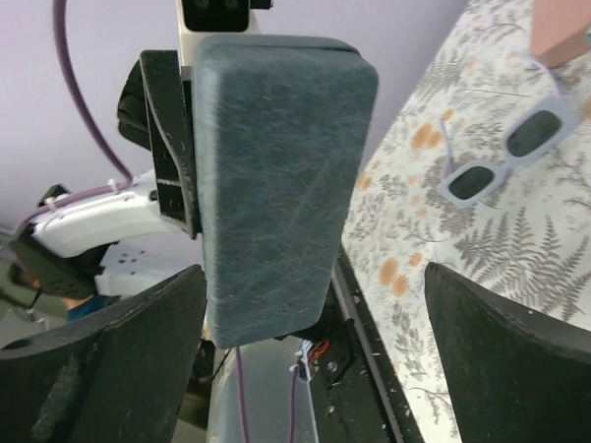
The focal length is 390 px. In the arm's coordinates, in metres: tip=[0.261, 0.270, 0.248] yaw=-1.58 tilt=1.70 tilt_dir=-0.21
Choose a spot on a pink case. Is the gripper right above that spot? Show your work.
Pink case: pixel (566, 7)
Going straight down, the gripper lands: right of the picture
Offset right in the picture ≈ 0.177 m, ignoring height (the point only appears left of the landing spot because of the viewpoint)
Offset up in the picture ≈ 0.324 m
Picture right, in the arm's axes = (cos(yaw), sin(yaw)) = (cos(-1.58), sin(-1.58)) = (-0.009, -1.000)
Picture up, in the arm's axes = (-sin(yaw), cos(yaw)) = (1.000, -0.009)
Move = offset right * picture right + offset up * picture up = 0.177 * (-0.009, -1.000) + 0.324 * (1.000, -0.009) = (0.322, -0.180) m
Target = tip + move = (0.261, 0.270) + (0.322, -0.180) = (0.583, 0.090) m
Length of the move = sqrt(0.322^2 + (-0.180)^2) = 0.369 m
Lined up (within 0.02 m)? 0.369 >= 0.02, so no
